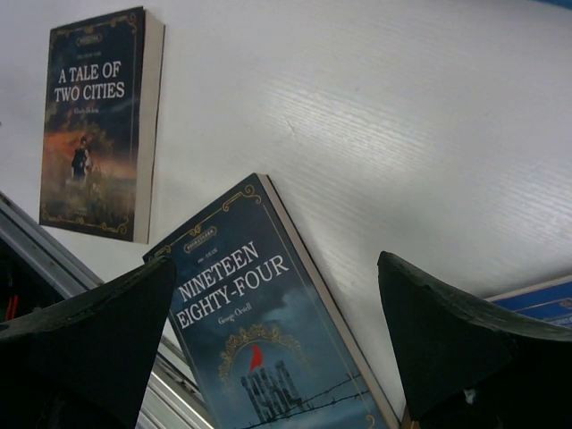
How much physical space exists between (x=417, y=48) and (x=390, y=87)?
2.9 cm

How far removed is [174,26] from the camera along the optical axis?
31.9 cm

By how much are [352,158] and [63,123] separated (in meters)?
0.301

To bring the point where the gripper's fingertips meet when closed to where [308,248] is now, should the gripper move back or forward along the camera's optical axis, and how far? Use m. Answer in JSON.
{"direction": "forward", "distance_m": 0.121}

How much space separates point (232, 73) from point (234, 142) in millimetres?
58

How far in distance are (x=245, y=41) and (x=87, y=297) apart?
254 millimetres

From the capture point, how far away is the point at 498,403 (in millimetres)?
66

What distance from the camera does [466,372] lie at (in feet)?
0.247

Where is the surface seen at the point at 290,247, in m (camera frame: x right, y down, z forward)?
(0.002, 0.022, 0.256)

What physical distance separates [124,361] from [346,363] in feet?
0.566

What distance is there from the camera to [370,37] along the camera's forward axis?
0.804 feet

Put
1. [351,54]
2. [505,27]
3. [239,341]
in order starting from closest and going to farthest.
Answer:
[505,27], [351,54], [239,341]

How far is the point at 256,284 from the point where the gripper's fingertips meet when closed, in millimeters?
124

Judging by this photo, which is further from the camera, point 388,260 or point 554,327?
point 388,260

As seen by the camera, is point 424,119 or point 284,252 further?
point 284,252

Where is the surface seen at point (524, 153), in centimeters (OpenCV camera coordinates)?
(14.1, -3.8, 20.8)

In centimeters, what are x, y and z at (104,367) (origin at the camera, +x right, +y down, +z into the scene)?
(-4.8, 4.0, 9.2)

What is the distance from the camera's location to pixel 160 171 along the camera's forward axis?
33.2 cm

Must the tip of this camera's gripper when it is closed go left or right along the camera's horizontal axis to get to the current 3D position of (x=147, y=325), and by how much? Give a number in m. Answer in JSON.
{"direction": "left", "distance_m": 0.042}

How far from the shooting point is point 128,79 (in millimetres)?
315

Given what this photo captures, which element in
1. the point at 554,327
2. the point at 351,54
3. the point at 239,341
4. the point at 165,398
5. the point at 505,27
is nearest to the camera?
the point at 554,327

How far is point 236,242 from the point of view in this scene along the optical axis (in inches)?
10.79

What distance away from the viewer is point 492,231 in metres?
0.217

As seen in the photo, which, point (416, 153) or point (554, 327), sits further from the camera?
point (416, 153)

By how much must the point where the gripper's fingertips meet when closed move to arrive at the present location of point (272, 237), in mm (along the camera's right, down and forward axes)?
(-6, -4, 111)

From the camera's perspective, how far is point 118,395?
3.88 inches

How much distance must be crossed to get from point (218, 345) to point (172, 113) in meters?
0.210
